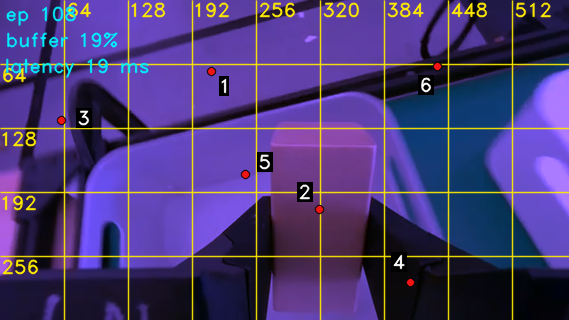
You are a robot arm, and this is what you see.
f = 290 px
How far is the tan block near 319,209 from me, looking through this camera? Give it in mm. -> 83 mm.
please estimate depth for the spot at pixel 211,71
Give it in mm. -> 1384 mm.
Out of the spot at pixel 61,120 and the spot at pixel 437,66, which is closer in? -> The spot at pixel 437,66.
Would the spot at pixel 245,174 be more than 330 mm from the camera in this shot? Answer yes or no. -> No.
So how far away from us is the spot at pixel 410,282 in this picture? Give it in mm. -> 65 mm.
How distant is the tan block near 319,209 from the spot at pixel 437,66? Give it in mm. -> 246 mm.
